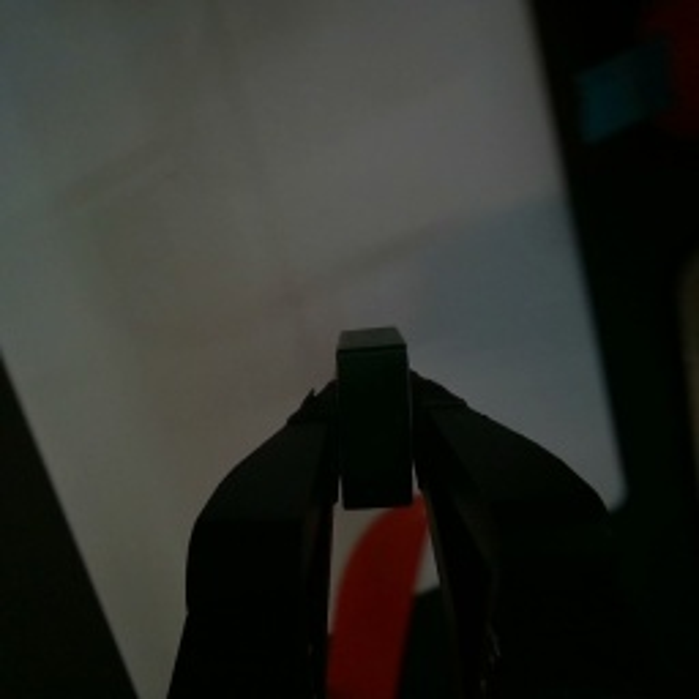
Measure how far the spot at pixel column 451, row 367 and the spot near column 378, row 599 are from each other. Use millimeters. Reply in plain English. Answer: The vector from the spot at pixel column 451, row 367 to the spot near column 378, row 599 has a length of 97 mm.
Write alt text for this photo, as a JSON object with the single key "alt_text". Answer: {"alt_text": "A dim view from a gripper's camera, looking down past dark fingers at a pale sheet-like surface."}
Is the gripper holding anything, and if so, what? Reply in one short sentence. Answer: Yes, it is holding a dark rectangular block between its fingers.
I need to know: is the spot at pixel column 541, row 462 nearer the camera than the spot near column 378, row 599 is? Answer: Yes.
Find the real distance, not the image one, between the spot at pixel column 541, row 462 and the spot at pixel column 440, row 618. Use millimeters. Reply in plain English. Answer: In the real scene, the spot at pixel column 541, row 462 and the spot at pixel column 440, row 618 are separated by 164 mm, point to point.
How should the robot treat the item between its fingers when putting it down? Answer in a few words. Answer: Lower it gently, then release.
